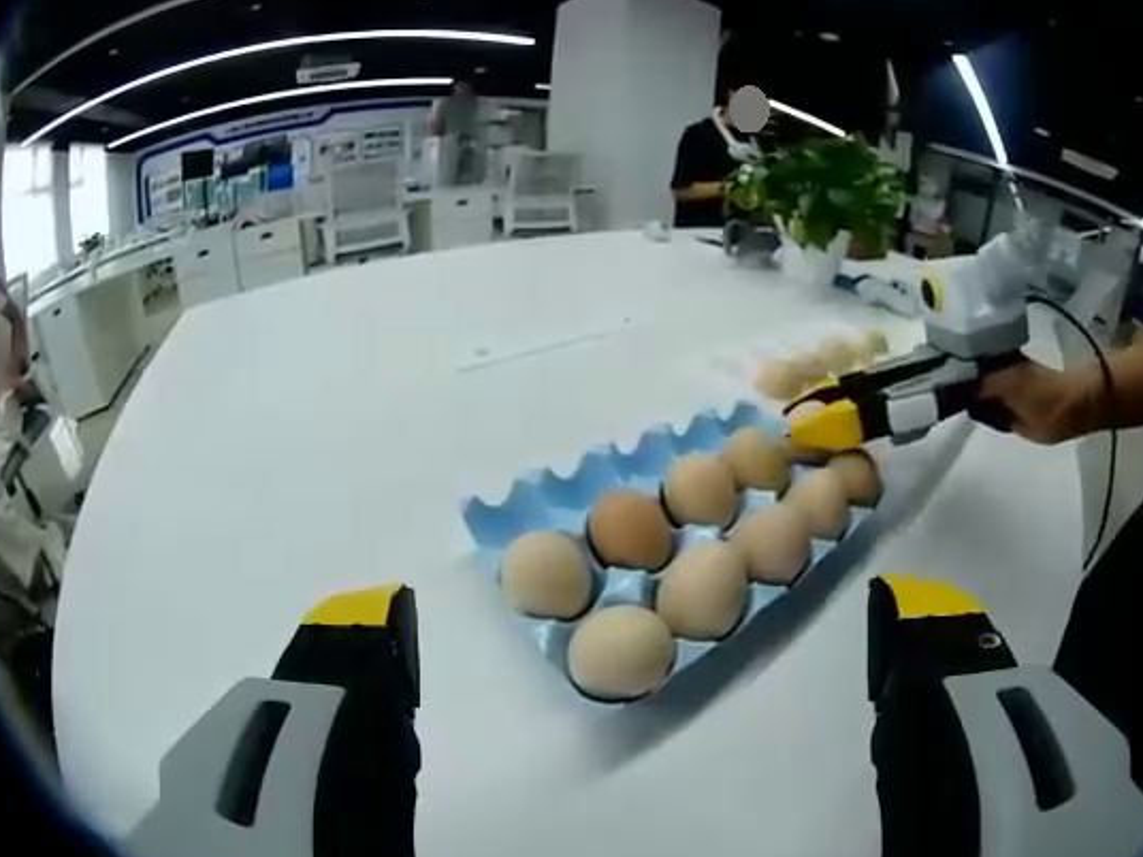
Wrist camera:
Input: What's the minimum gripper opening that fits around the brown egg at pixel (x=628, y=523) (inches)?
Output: 1.6 inches
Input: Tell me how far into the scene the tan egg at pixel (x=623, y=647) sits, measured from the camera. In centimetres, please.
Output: 15.0 centimetres
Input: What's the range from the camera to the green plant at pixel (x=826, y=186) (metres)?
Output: 0.755 metres
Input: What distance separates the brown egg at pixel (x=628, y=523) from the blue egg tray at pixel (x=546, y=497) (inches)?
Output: 2.6 inches
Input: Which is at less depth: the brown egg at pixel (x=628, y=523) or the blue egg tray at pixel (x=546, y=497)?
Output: the brown egg
